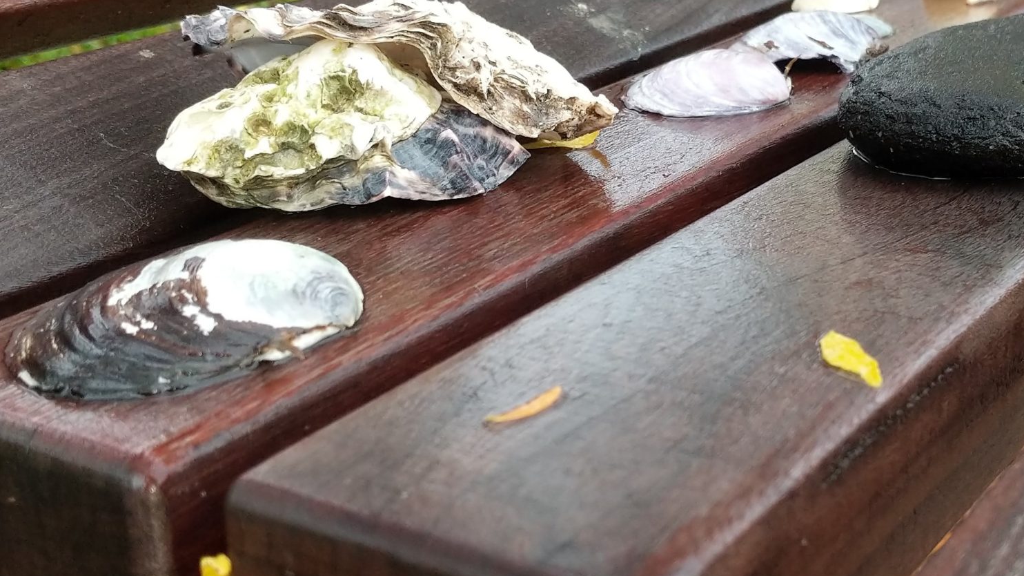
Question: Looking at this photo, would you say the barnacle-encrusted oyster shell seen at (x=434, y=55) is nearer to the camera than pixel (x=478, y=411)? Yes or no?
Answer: no

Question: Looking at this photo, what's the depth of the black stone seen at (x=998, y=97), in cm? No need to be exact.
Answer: 44

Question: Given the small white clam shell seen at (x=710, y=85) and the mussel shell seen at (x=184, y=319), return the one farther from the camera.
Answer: small white clam shell

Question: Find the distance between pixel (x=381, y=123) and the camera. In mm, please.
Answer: 440

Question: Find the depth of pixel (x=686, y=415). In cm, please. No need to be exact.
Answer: 34

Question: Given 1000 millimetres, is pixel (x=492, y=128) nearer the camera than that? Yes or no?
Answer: yes

